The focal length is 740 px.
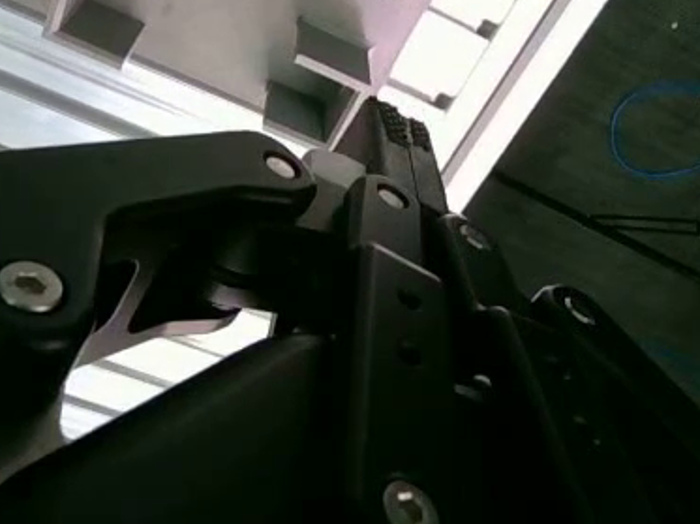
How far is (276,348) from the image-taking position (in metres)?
0.087

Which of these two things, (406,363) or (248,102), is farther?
(248,102)

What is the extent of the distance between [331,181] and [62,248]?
5.9 cm

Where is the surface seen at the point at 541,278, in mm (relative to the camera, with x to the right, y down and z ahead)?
(383, 32, 1507)

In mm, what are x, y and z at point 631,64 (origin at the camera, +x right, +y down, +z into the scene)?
(474, -332, 1234)

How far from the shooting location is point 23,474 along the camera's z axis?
0.062 metres

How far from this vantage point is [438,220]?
0.127m

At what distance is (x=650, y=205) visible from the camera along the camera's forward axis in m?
1.411

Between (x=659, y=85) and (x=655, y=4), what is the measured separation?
147 mm

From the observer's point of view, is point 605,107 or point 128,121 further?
point 605,107

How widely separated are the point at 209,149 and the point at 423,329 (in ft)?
0.138

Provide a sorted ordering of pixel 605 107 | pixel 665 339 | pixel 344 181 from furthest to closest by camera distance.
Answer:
pixel 665 339 → pixel 605 107 → pixel 344 181

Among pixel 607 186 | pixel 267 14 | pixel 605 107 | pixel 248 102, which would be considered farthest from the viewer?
pixel 607 186

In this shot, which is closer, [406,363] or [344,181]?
[406,363]

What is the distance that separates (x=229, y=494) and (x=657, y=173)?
4.712 feet

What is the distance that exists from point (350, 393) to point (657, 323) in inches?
64.80

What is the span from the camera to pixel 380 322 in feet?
0.289

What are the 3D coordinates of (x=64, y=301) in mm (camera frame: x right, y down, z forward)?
(-29, 4, 74)

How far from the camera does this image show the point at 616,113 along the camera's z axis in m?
1.292

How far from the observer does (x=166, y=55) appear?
0.325 metres

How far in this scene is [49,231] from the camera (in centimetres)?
8.0

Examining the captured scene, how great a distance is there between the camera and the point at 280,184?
4.30 inches
